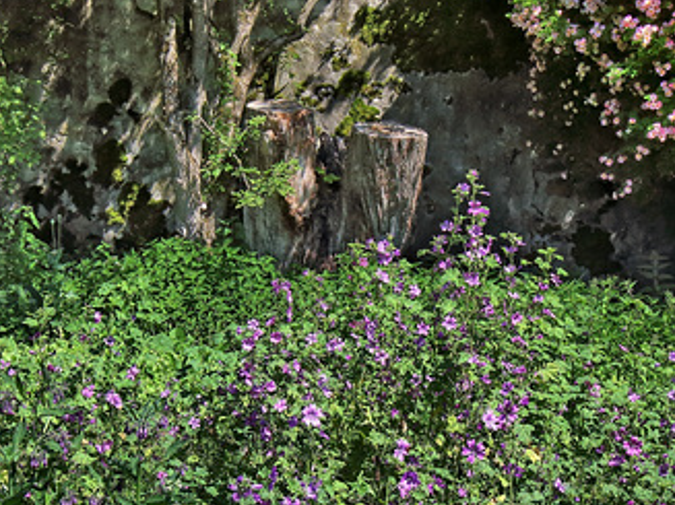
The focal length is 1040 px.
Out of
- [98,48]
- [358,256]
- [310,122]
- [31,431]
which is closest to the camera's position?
[31,431]

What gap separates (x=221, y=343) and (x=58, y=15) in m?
4.01

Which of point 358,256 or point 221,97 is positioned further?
point 221,97

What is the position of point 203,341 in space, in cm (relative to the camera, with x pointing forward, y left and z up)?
(617, 80, -53)

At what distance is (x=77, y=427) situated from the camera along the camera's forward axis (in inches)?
127

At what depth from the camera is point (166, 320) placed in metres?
6.21

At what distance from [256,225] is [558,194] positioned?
7.76 ft

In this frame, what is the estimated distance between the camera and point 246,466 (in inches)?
134

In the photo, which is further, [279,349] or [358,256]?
[358,256]

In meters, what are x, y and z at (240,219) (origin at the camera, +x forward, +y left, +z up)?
(7.78, 0.73, 0.24)

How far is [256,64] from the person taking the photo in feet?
27.3

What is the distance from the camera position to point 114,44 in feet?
27.8

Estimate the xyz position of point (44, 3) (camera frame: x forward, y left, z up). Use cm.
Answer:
(844, 236, 199)

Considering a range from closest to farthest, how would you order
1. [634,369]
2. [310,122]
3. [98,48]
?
[634,369]
[310,122]
[98,48]

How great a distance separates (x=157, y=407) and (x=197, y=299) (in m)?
2.90

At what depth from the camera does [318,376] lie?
3.68 metres

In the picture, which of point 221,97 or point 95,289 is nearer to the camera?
point 95,289

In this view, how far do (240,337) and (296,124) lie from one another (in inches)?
136

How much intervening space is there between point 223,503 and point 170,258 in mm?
3585

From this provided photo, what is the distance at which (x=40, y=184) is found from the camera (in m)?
8.26

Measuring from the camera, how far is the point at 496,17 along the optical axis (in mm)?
8338

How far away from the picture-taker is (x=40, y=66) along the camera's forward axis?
27.5ft

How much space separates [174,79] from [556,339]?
13.9 ft
